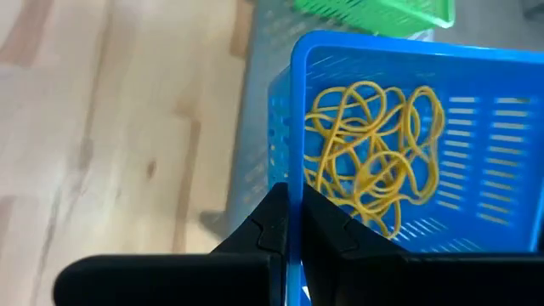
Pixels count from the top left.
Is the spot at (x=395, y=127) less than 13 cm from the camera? No.
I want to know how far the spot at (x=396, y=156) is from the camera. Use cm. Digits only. 17.0
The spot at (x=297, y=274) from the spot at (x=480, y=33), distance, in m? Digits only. 2.608
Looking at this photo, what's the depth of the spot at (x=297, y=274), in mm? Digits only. 85
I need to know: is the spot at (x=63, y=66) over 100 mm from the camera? Yes.
